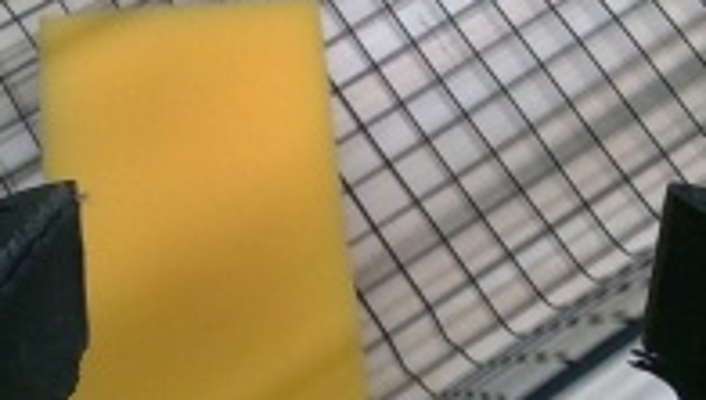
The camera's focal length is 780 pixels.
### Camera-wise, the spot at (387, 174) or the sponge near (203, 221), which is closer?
It's the sponge near (203, 221).

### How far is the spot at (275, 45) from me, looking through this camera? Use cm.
Somewhere near 18.6cm.

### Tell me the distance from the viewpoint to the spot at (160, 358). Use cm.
Its depth is about 16.9cm.

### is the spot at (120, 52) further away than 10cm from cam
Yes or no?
yes

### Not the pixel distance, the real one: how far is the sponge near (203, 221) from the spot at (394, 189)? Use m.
That's roughly 0.060m.

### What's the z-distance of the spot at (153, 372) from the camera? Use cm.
It's 16.8cm away.

